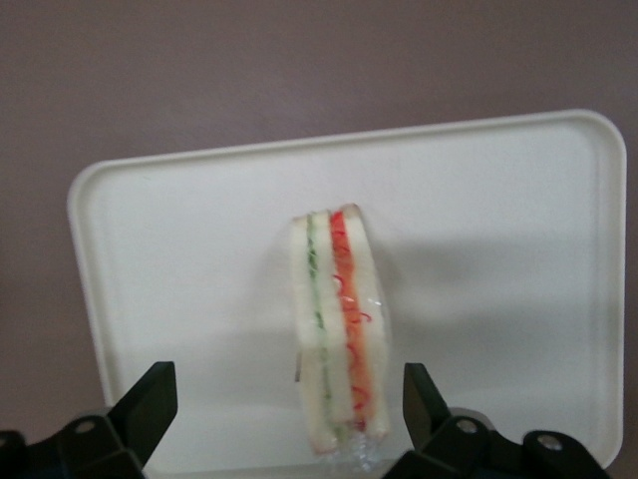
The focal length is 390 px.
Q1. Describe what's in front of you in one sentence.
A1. A wrapped sandwich with green and red fillings lies on a pale rectangular tray on a brownish surface, with two black gripper fingers at the bottom of the view.

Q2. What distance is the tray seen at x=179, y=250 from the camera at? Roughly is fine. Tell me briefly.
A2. Around 28 centimetres.

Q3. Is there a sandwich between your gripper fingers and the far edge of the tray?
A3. Yes, there is a sandwich there.

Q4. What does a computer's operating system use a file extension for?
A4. To identify the file's type

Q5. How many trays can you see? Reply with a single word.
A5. One

